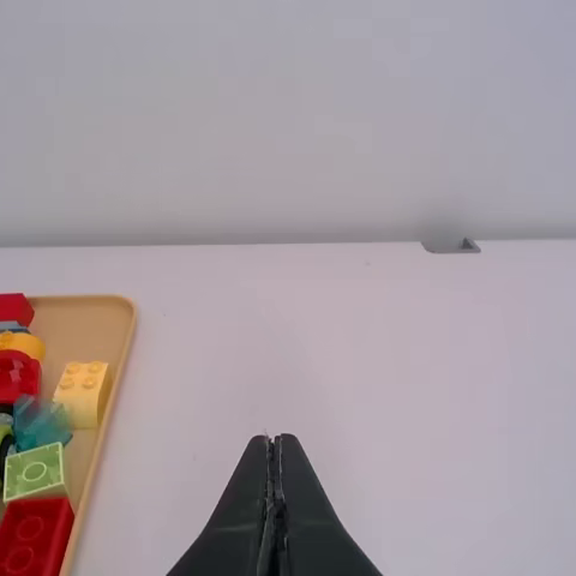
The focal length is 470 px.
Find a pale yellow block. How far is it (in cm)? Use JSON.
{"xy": [83, 394], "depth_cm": 33.0}
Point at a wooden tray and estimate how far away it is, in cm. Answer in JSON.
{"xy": [79, 317], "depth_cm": 43.7}
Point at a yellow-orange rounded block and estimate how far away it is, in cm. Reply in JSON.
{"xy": [3, 346], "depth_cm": 36.7}
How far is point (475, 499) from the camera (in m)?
0.287
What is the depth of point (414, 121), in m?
0.528
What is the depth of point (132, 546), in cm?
26.1
